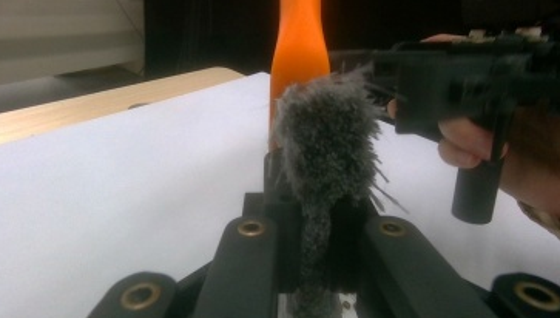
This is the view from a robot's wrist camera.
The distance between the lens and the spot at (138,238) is 255 mm.
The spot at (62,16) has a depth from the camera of 1278 mm.
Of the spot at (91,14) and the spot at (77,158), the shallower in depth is the spot at (77,158).
